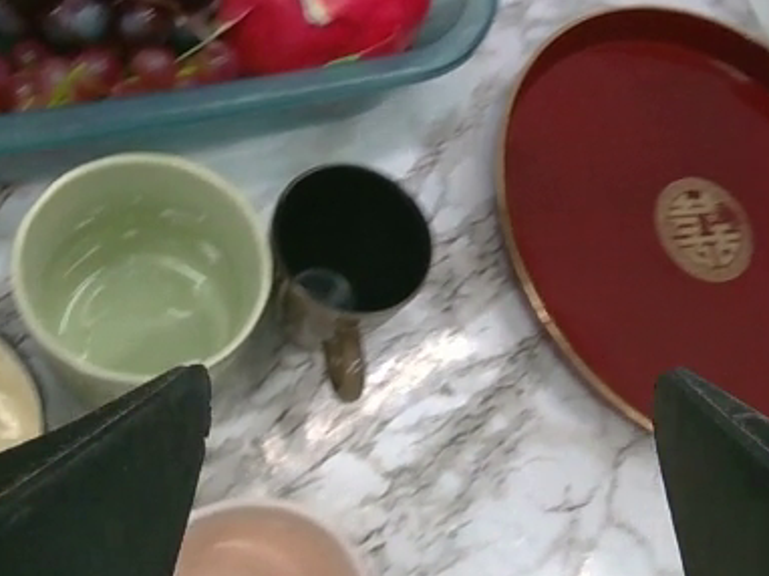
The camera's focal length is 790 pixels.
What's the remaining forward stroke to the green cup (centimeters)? 15.6 centimetres in the pointing direction.
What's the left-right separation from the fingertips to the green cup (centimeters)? Maybe 14.2 centimetres left.
